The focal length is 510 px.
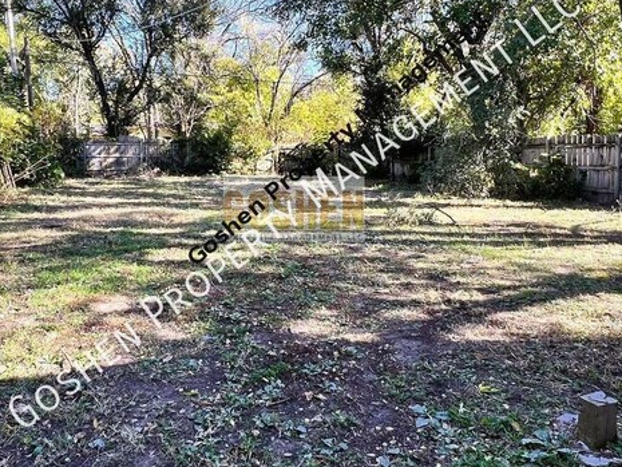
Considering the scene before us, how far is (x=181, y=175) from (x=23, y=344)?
38.7ft

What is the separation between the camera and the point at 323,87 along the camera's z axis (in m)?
19.7

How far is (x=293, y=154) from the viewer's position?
48.1 feet

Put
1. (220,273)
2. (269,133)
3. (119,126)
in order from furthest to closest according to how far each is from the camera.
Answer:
(269,133) > (119,126) > (220,273)

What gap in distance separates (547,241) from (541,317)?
239 cm

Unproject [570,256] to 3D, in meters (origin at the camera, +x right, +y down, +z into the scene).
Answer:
(2.24, 0.19, 4.51)

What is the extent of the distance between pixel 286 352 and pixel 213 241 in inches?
104

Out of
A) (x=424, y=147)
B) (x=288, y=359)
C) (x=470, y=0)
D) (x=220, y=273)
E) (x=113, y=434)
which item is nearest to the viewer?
(x=113, y=434)

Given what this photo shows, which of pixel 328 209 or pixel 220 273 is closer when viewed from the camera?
pixel 220 273

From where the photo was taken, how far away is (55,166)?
10.6 metres

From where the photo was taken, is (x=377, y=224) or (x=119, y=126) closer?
(x=377, y=224)

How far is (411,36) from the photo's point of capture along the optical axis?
9629mm

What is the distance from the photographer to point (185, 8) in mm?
13308

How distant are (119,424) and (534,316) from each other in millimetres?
2334

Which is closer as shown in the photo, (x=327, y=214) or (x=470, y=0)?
(x=470, y=0)

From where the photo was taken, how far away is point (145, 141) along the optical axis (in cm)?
1454

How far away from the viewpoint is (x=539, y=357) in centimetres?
251

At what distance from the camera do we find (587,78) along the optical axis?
31.1ft

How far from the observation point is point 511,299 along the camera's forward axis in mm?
3385

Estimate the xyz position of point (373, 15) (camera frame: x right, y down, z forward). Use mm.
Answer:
(933, -3246, 7458)

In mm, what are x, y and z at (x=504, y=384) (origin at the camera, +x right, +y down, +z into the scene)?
(837, 650, 2267)

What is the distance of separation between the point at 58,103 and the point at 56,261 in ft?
43.8

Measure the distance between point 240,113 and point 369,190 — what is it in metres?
7.25
